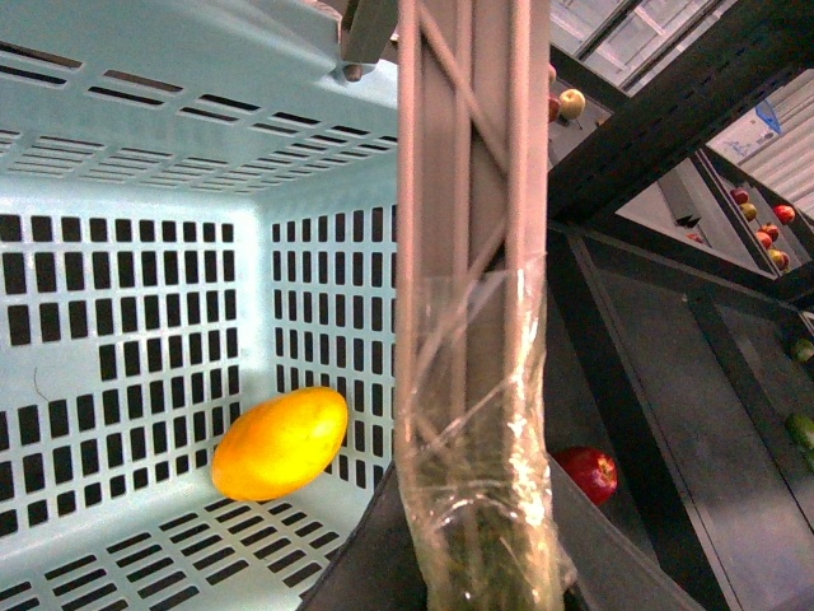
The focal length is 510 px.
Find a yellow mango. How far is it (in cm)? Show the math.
Position in the image: (284, 442)
Endpoints: (212, 473), (348, 419)
Span in the image = √((348 - 212)² + (473 - 419)²) = 146 px
Real span ≈ 9.4 cm
Depth = focal length × real span / span in the image = 510 × 9.4 / 146 = 32.8 cm
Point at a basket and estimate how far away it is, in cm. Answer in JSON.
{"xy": [199, 181], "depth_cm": 29.1}
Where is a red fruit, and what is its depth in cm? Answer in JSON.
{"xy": [603, 480], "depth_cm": 69.2}
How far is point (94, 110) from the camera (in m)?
0.18
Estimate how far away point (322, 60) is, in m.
0.16
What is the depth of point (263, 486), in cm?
32.3
